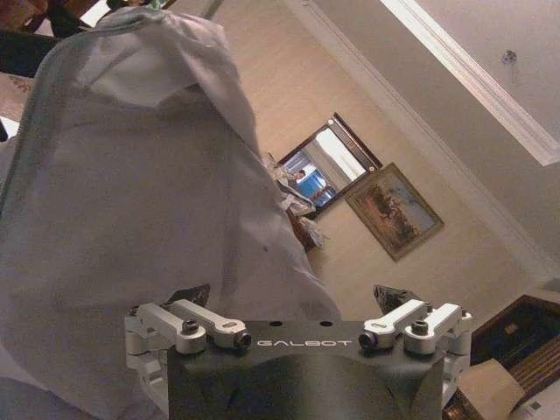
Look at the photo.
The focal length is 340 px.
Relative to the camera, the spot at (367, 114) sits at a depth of 366 cm.
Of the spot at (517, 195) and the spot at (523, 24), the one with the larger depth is the spot at (517, 195).
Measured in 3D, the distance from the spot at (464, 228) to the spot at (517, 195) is 58 cm.
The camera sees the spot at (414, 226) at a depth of 350 cm.
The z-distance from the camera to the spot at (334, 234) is 361 cm.
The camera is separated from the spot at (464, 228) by 343 cm.
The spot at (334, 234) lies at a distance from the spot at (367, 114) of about 134 cm.
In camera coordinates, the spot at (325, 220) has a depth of 364 cm.
